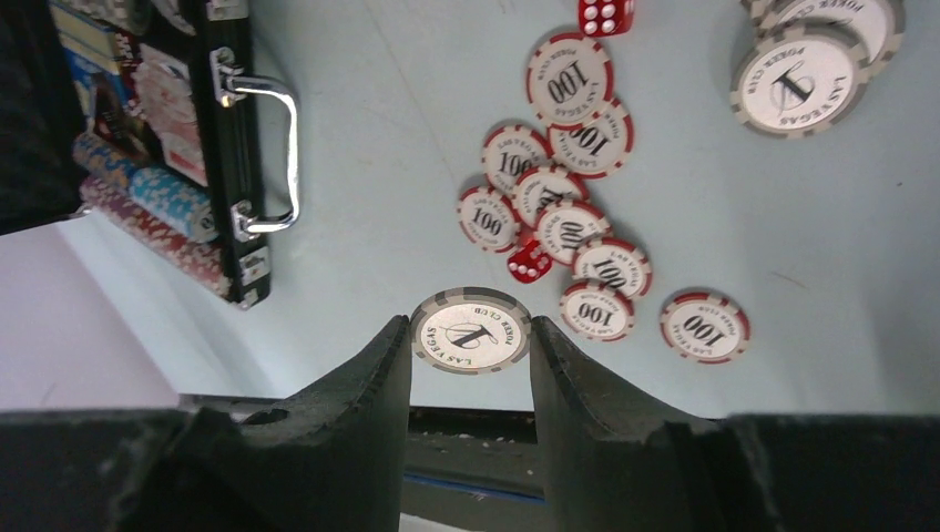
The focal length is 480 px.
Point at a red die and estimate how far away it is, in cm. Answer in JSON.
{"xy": [530, 263], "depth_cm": 24.8}
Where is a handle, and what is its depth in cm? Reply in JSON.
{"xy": [236, 85], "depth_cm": 27.7}
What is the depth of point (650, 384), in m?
0.265
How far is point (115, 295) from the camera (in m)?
0.664
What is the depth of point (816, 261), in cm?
19.3
